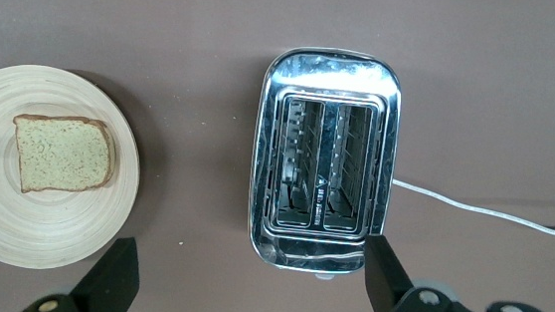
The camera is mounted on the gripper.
Would the toast at (65, 152) make it through a 78 mm-wide passage? (Y/N)
N
How much distance separates the camera from the toast at (65, 152)? Answer in mm. Roughly is fine.
567 mm
